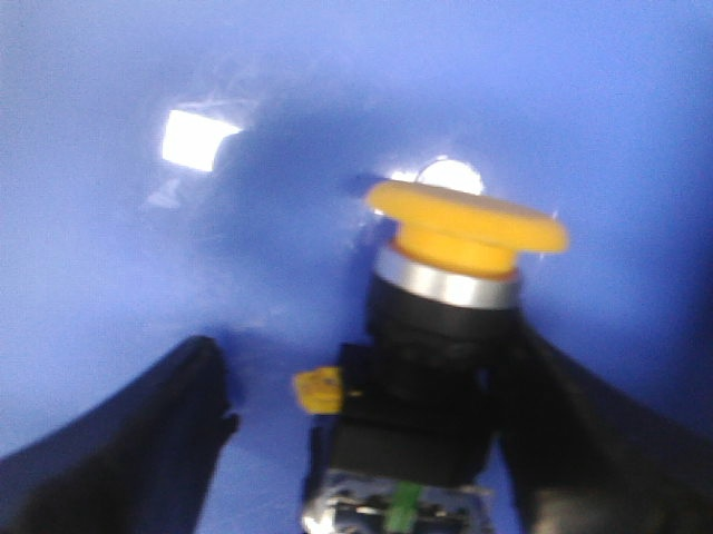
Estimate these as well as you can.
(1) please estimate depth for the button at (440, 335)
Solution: 9.8 centimetres, roughly.
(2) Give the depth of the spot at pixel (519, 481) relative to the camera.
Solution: Roughly 10.5 centimetres from the viewpoint.
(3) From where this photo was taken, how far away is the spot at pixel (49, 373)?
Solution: Looks like 12.3 centimetres.
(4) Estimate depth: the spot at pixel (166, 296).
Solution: About 12.2 centimetres from the camera.
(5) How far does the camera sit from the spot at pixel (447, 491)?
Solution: Somewhere near 10.5 centimetres.
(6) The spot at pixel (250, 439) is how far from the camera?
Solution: I'd say 12.8 centimetres.
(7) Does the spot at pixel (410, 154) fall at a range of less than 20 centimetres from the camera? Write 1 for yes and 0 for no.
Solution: 1
